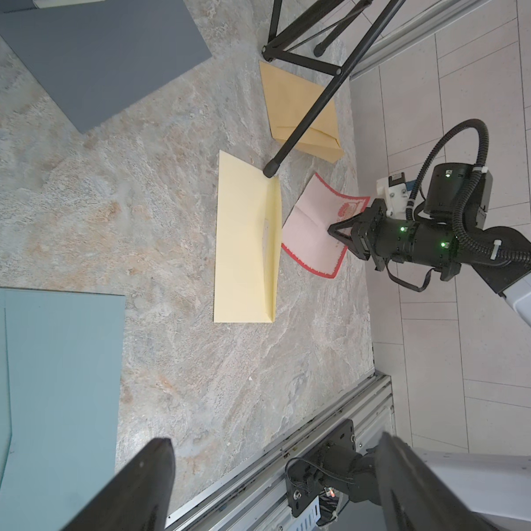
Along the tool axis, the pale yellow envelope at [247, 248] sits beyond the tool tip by 0.338 m.
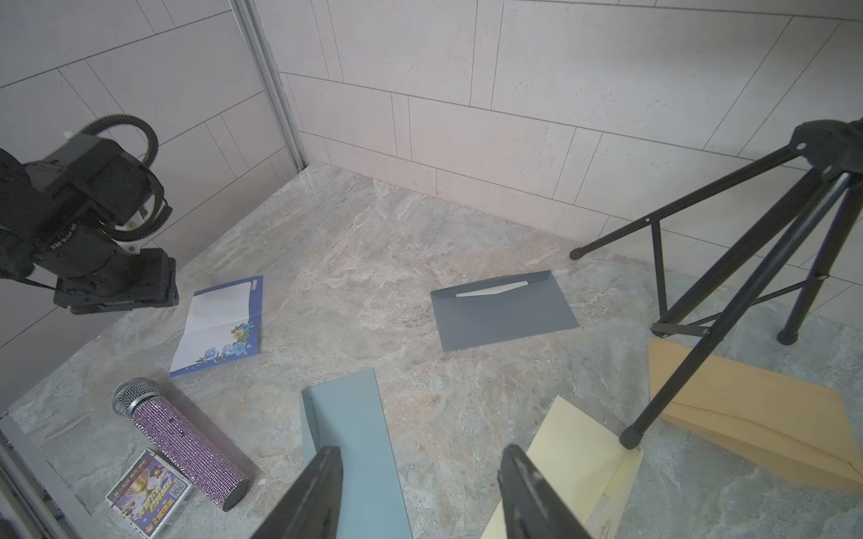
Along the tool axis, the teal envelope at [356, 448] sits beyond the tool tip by 0.205 m.
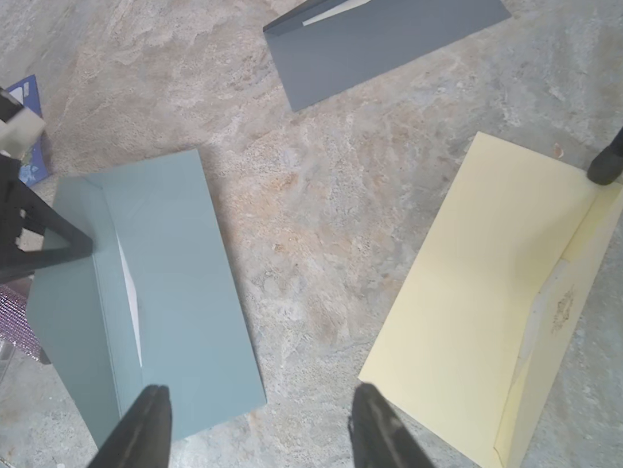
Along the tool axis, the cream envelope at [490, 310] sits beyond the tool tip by 0.159 m.
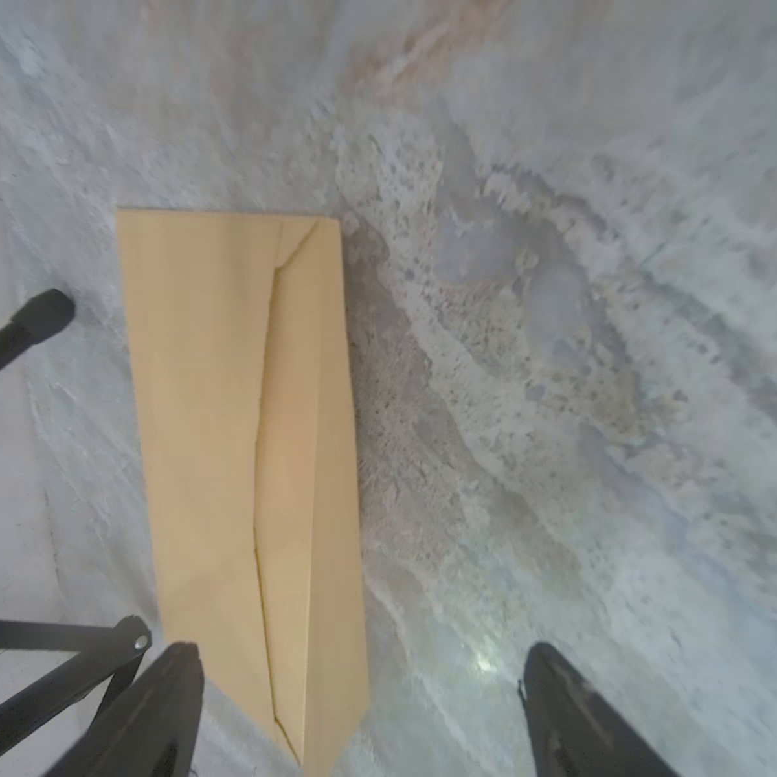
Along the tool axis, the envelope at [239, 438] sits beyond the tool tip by 0.083 m.
